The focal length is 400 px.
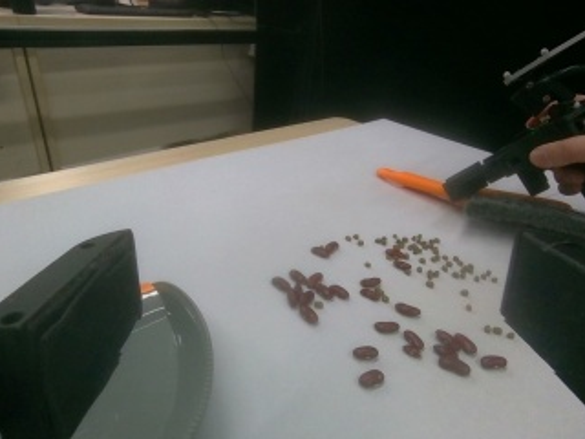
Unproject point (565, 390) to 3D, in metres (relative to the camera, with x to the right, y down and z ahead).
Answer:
(0.159, 0.099, 0.233)

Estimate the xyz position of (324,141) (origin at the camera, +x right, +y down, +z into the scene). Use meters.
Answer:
(0.047, -0.115, 0.591)

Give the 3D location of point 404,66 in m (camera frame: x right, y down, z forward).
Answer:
(0.318, -0.434, 1.133)

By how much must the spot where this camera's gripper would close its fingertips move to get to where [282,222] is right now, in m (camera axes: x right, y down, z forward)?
(-0.016, -0.005, 0.260)

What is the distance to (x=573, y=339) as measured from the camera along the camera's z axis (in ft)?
0.249

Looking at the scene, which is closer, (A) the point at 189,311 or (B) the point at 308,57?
(A) the point at 189,311

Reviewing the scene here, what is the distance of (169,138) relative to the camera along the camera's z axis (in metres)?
1.615

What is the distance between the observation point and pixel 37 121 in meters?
1.256

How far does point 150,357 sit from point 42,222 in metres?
0.192

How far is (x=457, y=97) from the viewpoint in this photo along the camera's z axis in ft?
3.298

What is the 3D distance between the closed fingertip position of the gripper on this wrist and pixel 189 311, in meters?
0.140

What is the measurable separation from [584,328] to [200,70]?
5.558 ft

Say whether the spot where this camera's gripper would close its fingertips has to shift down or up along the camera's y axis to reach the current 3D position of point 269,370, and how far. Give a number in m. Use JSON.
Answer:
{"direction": "down", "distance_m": 0.079}

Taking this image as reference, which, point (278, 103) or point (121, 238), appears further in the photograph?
point (278, 103)

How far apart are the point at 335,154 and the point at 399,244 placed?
0.729ft

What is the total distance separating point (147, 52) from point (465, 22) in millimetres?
1055

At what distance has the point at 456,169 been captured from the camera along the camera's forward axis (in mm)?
539

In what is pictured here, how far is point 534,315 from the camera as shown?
0.085 meters

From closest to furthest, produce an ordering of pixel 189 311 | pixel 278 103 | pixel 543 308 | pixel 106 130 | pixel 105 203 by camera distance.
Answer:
pixel 543 308
pixel 189 311
pixel 105 203
pixel 106 130
pixel 278 103

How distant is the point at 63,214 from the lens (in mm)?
348

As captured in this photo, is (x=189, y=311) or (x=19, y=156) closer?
(x=189, y=311)

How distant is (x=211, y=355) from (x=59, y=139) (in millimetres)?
1407

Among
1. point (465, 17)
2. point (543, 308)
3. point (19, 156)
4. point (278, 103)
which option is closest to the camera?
point (543, 308)

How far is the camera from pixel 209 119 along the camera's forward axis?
1716 millimetres

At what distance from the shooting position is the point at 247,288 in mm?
288

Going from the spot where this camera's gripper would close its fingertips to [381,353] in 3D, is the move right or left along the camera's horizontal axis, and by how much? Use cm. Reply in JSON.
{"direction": "right", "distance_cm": 4.8}

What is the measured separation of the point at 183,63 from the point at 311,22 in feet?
1.688
